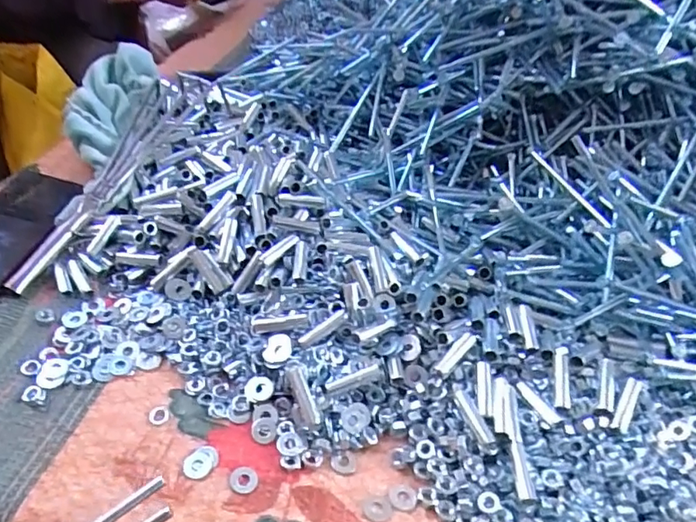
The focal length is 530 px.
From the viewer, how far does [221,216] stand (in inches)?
18.75

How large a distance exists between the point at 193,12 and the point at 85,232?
1.572ft

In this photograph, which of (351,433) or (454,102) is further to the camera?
(454,102)

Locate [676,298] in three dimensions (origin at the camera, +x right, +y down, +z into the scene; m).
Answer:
(0.279, 0.032, 0.462)

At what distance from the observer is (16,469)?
1.095 ft

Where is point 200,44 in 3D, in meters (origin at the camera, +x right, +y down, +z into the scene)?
(-0.207, -0.304, 0.737)

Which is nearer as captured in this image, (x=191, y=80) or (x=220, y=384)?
(x=220, y=384)

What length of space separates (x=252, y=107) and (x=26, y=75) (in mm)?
376

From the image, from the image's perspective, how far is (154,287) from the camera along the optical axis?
45.1 cm

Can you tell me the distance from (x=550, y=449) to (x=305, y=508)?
18.0 cm

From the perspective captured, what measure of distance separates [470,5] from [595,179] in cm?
22.7

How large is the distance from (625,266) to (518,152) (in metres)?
0.18

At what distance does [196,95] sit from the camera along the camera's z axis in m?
0.58

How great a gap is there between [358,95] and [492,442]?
15.75 inches

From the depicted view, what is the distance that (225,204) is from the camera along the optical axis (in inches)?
18.75

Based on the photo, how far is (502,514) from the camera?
35.0 centimetres

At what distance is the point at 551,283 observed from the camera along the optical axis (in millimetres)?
483

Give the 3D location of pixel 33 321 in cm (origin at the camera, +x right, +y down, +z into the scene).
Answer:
(-24.9, 4.8, 41.1)

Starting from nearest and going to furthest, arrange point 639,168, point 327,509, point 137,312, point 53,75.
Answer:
point 327,509
point 137,312
point 639,168
point 53,75

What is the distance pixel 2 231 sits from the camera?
0.46 meters

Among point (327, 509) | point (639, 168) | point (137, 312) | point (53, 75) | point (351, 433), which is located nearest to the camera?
point (327, 509)

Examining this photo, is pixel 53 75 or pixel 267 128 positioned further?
pixel 53 75

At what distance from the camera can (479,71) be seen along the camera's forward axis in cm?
58.2
